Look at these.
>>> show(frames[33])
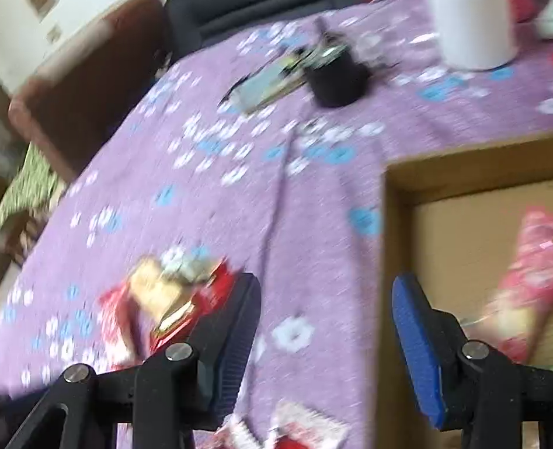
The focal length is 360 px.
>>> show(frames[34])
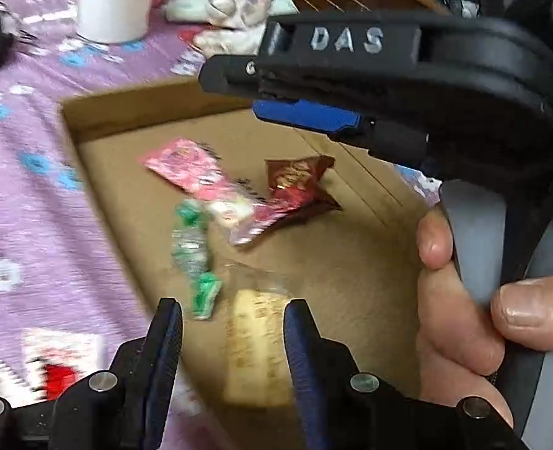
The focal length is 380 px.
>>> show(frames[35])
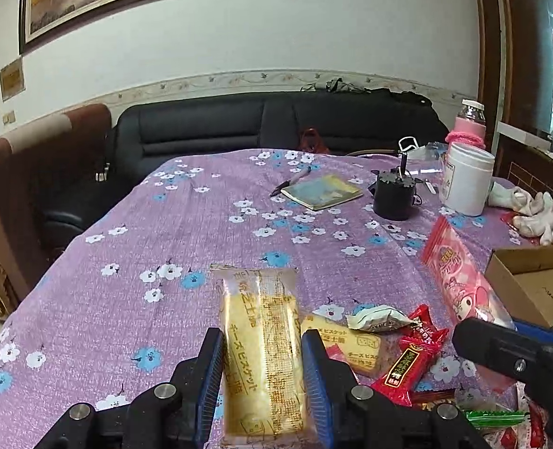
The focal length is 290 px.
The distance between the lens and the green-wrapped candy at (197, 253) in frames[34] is 8.1 inches.
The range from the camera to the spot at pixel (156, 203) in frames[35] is 16.7 inches.
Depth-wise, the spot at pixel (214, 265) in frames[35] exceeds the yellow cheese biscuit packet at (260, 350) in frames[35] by 6.9 inches.
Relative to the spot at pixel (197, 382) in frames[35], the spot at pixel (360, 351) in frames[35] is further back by 4.4 inches.
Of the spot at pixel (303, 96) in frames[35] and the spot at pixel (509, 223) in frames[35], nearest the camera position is the spot at pixel (509, 223) in frames[35].
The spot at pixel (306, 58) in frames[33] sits 12.7 inches from the camera.
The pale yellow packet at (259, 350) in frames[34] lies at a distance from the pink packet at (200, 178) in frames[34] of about 4.5 inches.
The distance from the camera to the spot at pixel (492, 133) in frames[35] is 49.3 inches.
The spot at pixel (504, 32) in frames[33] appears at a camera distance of 9.7 inches.
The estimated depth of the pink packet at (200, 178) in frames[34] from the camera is 9.4 inches.
